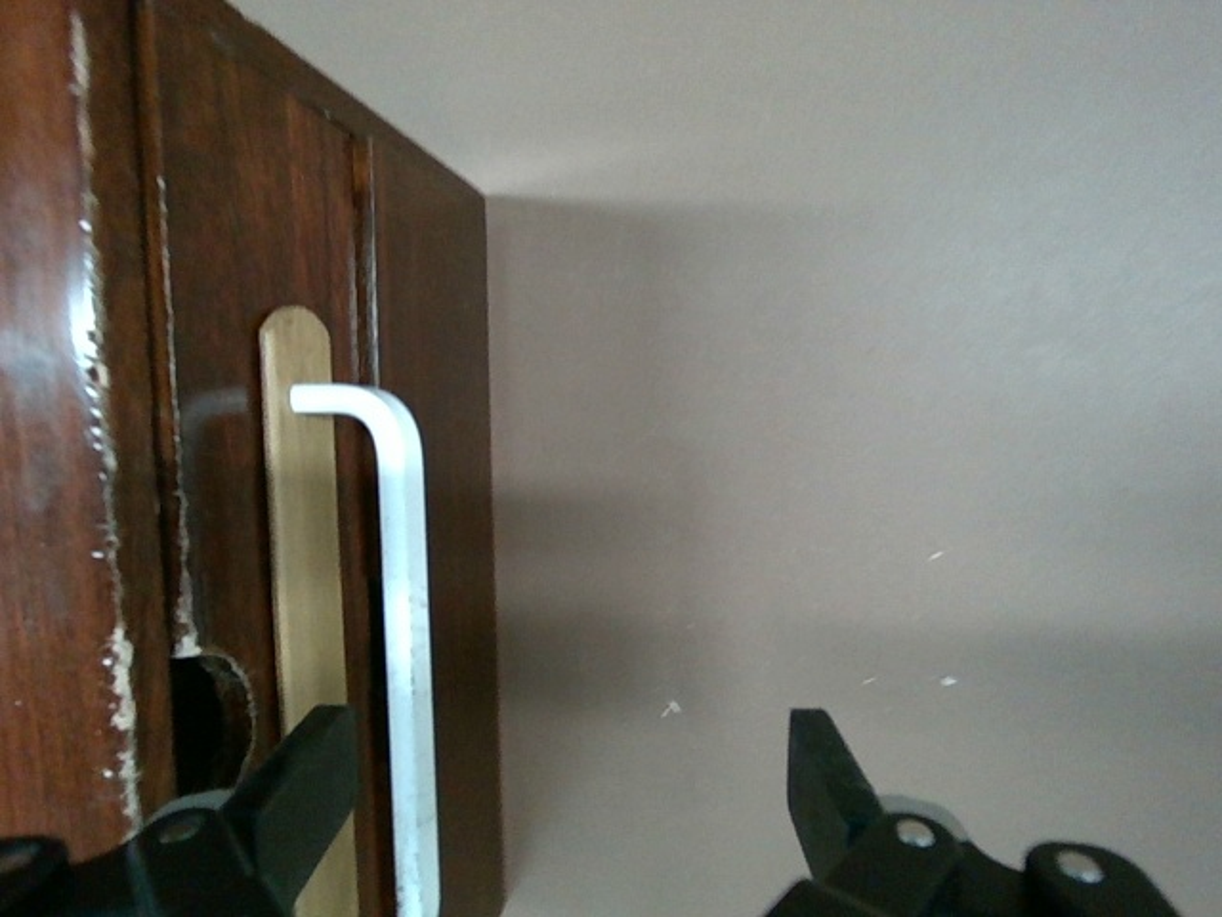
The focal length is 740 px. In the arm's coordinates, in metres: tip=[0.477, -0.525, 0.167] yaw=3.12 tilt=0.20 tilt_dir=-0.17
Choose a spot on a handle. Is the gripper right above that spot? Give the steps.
Handle: at (392, 428)
Where the gripper would land: (669, 580)
Offset right in the picture ≈ -0.051 m
Offset up in the picture ≈ 0.072 m
Picture right, in the arm's axes = (cos(yaw), sin(yaw)) = (cos(3.12), sin(3.12)) = (-1.000, 0.022)
Picture up, in the arm's axes = (-sin(yaw), cos(yaw)) = (-0.022, -1.000)
Move = offset right × picture right + offset up × picture up = -0.051 × (-1.000, 0.022) + 0.072 × (-0.022, -1.000) = (0.049, -0.073) m
Goal = tip + move = (0.477, -0.525) + (0.049, -0.073) = (0.526, -0.598) m
Distance to move = √(0.049² + (-0.073)²) = 0.088 m
Lined up (within 0.02 m)? 0.088 ≥ 0.02, so no
